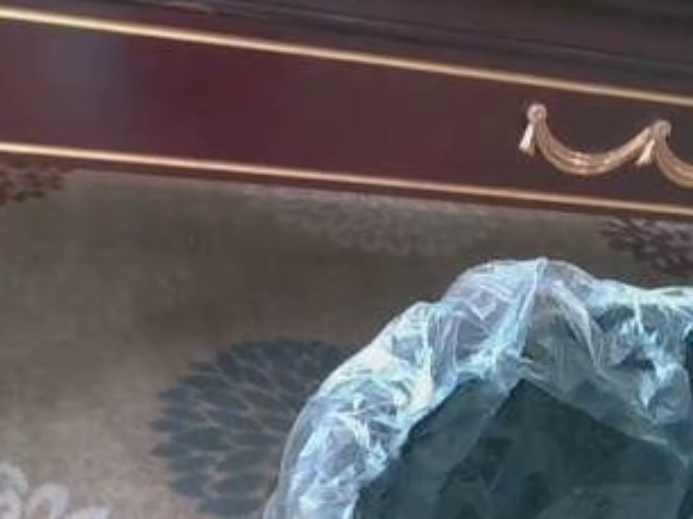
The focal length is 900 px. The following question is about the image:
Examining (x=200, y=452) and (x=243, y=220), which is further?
(x=243, y=220)

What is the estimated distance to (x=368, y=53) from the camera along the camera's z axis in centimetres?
63.1

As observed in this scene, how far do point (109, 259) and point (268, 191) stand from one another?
0.346 meters

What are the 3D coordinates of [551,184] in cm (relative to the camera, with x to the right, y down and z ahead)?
(15.8, -5.6, 72.3)

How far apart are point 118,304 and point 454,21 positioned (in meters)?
0.551

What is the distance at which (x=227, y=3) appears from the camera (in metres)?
0.590

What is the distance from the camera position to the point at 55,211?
3.860 ft

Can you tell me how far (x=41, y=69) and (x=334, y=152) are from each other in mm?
209

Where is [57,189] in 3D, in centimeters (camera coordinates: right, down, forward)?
(-40.4, -9.8, 123.6)

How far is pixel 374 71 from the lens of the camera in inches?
25.16

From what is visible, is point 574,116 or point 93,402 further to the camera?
point 93,402

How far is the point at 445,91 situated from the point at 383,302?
0.528 m

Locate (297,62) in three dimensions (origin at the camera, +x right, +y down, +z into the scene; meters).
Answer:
(-0.034, -0.131, 0.621)

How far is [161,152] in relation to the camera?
2.058ft

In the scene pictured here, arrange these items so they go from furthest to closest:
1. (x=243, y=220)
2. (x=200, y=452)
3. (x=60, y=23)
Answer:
1. (x=243, y=220)
2. (x=200, y=452)
3. (x=60, y=23)

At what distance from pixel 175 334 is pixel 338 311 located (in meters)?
0.223

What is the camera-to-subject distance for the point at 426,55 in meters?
0.644

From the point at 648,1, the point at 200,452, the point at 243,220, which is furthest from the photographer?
the point at 243,220

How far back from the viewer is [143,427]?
840mm

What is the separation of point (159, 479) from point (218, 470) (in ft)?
0.190

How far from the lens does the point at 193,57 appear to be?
23.68 inches

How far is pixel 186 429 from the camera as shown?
0.851 m

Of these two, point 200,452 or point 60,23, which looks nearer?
point 60,23
